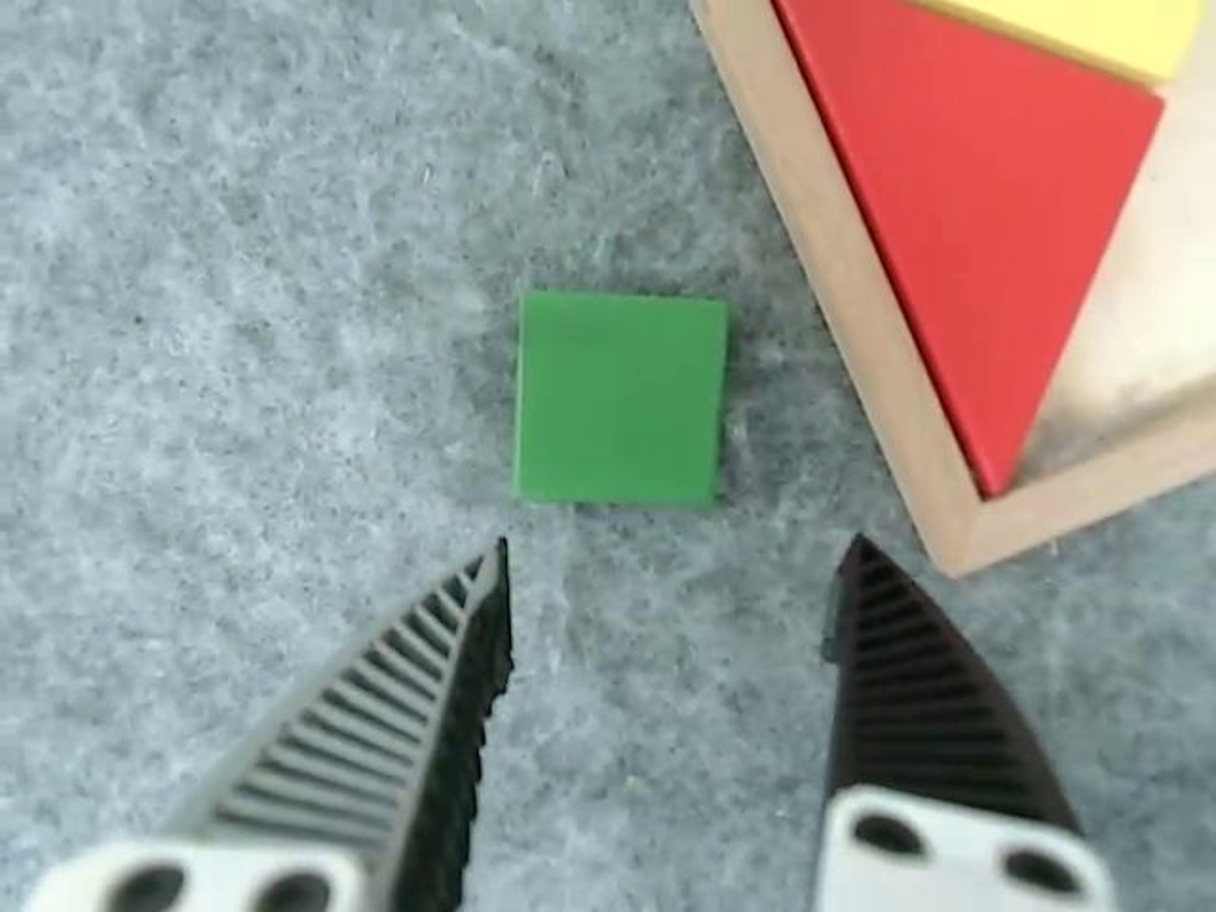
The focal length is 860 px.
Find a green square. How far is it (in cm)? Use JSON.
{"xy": [622, 398], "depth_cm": 13.5}
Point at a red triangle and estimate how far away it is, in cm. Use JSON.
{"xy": [969, 190], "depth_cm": 13.0}
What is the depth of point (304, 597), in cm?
15.0
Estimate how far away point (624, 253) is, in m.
0.141
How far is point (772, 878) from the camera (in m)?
0.156
